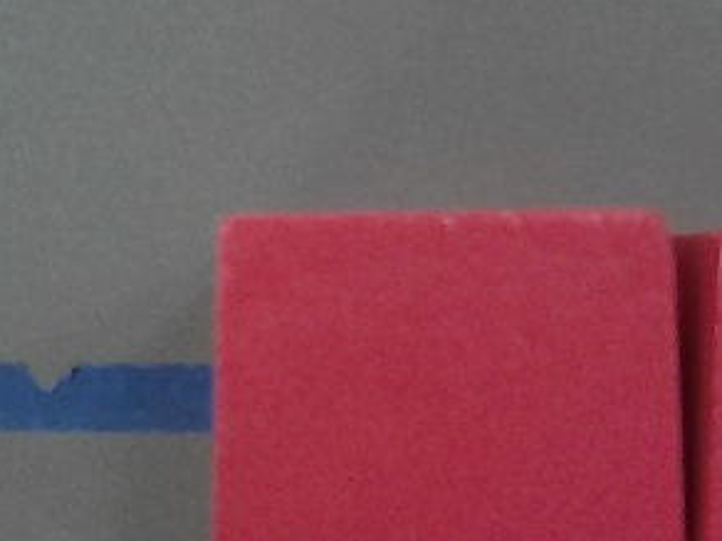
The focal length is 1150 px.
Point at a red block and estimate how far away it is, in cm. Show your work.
Pixel: (448, 421)
Endpoints: (215, 462), (678, 455)
Span in pixels = √((678 − 215)² + (462 − 455)²) = 463 px
True span ≈ 4.9 cm
Distance = focal length × true span ÷ span in pixels = 1150 × 4.9 ÷ 463 = 12.2 cm
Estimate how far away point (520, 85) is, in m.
0.17
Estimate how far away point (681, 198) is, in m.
0.17
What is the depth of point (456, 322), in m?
0.12
